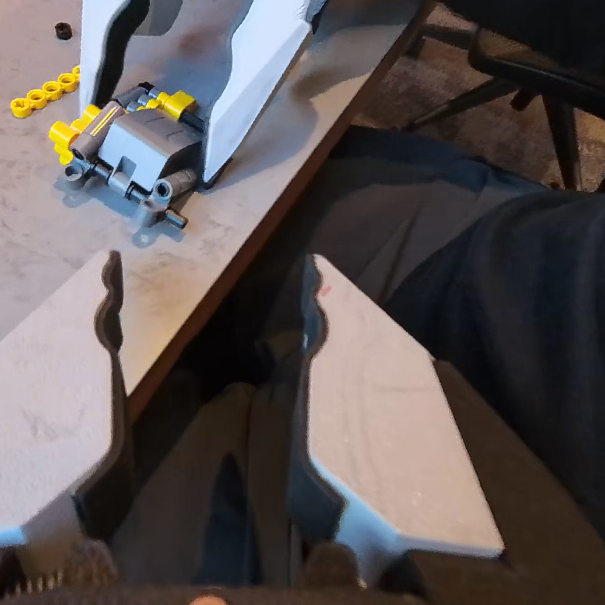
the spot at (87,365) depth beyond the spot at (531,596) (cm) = 2.0
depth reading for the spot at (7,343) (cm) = 8.5
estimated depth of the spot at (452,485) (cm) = 7.4
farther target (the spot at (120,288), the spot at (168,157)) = spot at (168,157)
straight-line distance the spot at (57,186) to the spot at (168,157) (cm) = 4.8
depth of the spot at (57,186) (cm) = 16.5
